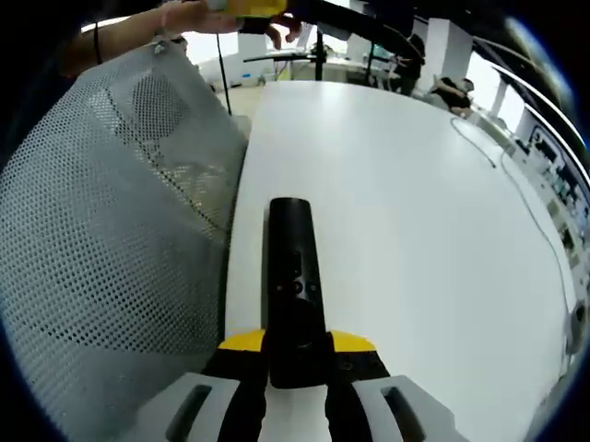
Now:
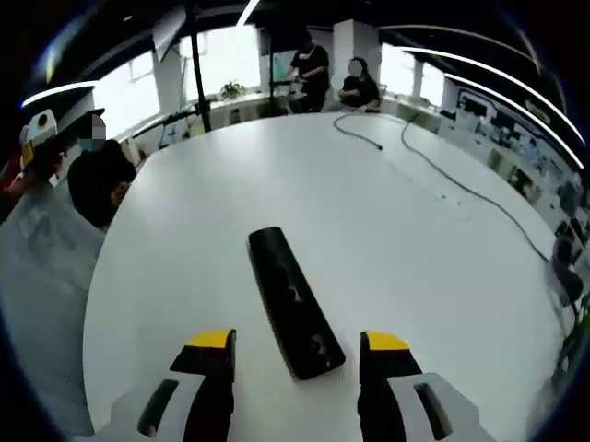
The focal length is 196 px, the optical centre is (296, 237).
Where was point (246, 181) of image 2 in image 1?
[414, 148]
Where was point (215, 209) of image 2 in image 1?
[400, 162]
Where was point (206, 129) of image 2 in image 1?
[317, 78]
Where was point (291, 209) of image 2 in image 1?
[458, 190]
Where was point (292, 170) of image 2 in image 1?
[444, 156]
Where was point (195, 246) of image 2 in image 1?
[400, 189]
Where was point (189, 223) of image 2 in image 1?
[380, 164]
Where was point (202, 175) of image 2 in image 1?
[361, 122]
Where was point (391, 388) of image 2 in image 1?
on the gripper
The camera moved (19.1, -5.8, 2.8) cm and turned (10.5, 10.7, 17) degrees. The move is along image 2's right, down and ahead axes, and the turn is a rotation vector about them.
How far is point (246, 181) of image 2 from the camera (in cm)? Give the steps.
In image 1: (414, 148)
Lens distortion: too large to triangulate
Depth by eye: about 30.9 cm
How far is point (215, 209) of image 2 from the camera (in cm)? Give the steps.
In image 1: (400, 162)
Lens distortion: too large to triangulate
Depth by eye: about 26.1 cm
